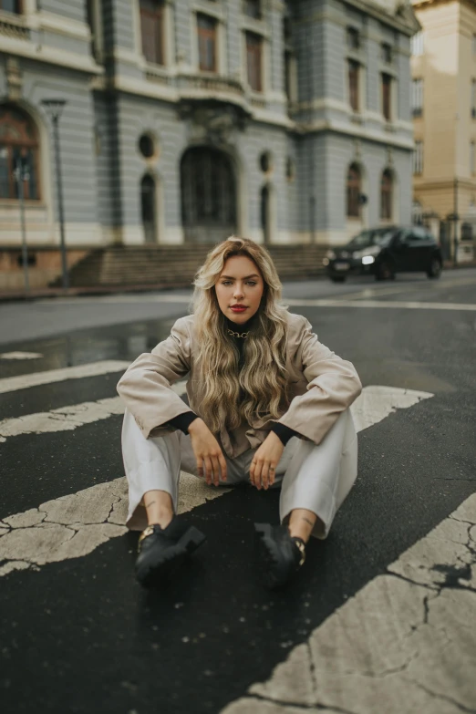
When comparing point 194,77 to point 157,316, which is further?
point 194,77

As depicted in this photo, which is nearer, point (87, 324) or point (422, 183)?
point (87, 324)

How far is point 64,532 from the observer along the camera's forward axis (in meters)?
2.73

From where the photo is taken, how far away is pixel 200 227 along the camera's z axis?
27.5m

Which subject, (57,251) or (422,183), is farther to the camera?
(422,183)

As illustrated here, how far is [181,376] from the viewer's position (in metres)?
3.04

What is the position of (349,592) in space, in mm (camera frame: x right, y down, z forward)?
(359, 756, 2227)

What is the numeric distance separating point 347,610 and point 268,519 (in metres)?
0.77

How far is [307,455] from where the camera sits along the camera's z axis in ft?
8.50

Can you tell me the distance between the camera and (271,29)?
97.0 ft

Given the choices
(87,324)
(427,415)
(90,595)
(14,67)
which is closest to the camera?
(90,595)

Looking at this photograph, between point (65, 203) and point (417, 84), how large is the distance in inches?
1414

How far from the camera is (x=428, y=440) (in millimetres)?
3953

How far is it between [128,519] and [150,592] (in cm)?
41

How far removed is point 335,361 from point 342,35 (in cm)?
3339

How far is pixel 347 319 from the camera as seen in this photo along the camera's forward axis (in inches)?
404

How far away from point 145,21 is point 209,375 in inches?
976

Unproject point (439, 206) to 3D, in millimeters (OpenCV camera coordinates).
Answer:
(14050, -10514, 48438)

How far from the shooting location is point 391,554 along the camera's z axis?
8.20 feet

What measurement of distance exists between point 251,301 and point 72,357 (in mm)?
4831

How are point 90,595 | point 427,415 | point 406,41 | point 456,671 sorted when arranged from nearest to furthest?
point 456,671
point 90,595
point 427,415
point 406,41

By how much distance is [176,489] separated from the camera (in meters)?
2.68

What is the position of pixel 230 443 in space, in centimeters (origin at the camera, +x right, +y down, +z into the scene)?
(-3, 37, 298)
